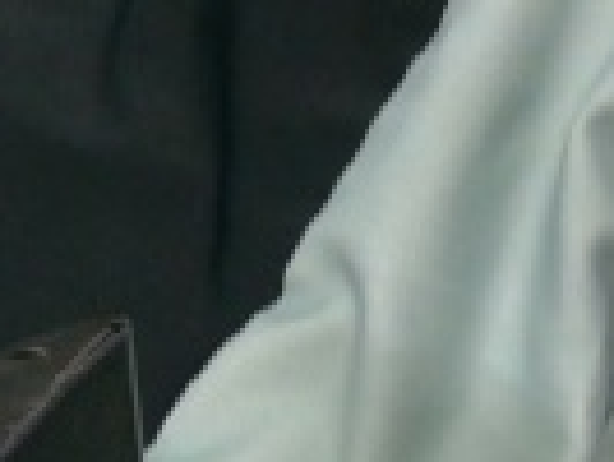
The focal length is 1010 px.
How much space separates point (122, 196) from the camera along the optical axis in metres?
0.164

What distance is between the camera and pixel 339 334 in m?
0.131

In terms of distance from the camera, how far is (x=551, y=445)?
0.376ft

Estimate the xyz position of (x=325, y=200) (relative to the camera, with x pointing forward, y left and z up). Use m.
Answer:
(0.146, -0.003, 0.004)

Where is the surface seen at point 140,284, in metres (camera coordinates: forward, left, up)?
(0.151, 0.024, -0.008)

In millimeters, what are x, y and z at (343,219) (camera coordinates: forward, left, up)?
(137, -5, 1)

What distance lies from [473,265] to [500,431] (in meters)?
0.022

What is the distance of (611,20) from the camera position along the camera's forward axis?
131 mm

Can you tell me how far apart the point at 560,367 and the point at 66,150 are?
9.3 cm

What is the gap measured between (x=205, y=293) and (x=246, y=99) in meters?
0.033

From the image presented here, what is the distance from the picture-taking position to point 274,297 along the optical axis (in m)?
0.141

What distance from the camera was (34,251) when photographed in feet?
0.543

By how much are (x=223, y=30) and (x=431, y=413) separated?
8.0cm

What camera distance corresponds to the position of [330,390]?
0.128m

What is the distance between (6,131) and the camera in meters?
0.179

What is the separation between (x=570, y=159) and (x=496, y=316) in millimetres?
22

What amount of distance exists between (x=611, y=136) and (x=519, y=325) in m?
0.026

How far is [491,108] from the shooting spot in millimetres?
132
